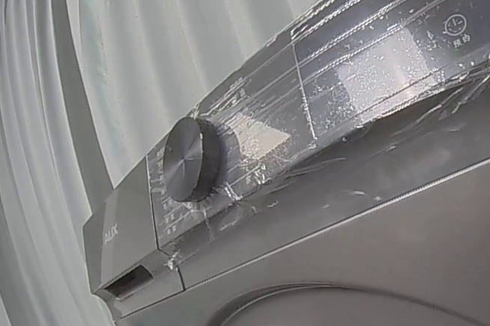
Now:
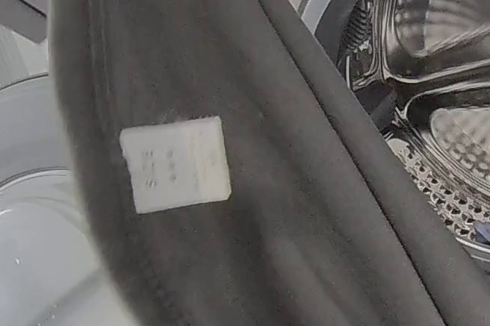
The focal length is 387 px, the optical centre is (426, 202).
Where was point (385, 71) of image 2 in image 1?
out of view
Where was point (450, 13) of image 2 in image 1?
hidden
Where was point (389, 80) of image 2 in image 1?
out of view
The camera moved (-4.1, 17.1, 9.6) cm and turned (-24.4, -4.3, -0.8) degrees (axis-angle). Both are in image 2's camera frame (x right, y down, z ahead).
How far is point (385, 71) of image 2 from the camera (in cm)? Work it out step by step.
Same point in image 1: out of view, so can't triangulate
Depth ≈ 57.7 cm
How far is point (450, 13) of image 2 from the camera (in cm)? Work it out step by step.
Same point in image 1: hidden, so can't triangulate
Depth ≈ 48.6 cm
